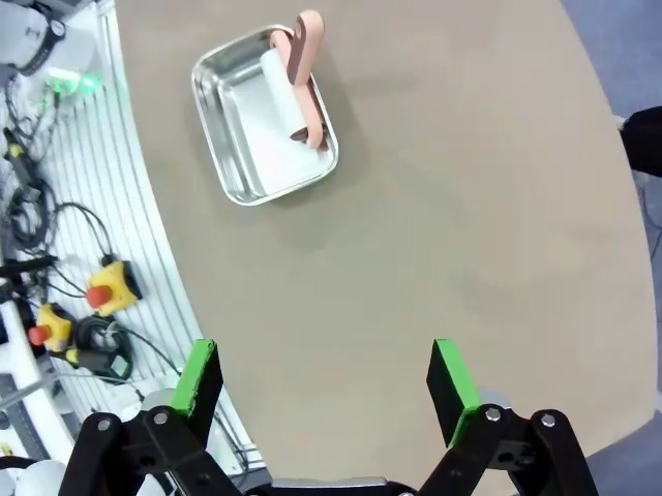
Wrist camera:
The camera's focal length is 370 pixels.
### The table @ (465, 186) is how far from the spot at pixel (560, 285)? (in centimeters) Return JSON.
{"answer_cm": 17.0}

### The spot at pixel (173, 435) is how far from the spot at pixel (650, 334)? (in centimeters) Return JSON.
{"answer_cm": 57.7}

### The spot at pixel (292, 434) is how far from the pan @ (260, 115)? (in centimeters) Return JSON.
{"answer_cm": 40.9}

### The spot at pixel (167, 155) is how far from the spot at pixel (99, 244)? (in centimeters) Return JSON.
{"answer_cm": 31.8}

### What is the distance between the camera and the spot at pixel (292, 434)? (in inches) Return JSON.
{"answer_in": 18.1}

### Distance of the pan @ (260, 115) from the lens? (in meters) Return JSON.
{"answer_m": 0.420}

